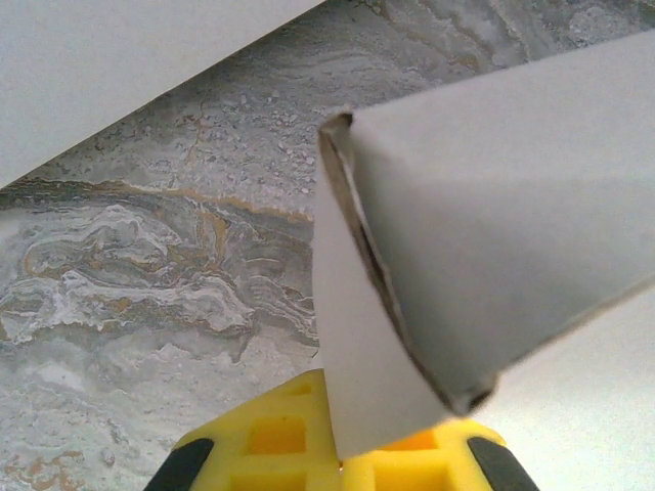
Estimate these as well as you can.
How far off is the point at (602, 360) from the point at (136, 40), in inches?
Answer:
About 8.9in.
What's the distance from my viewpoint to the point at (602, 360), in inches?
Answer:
About 6.9in.
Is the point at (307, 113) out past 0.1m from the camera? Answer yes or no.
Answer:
yes
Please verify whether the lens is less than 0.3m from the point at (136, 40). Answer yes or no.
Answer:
yes
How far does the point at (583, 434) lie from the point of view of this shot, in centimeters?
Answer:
Approximately 17.5cm.
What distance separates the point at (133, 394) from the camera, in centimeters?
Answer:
I'd estimate 16.3cm.
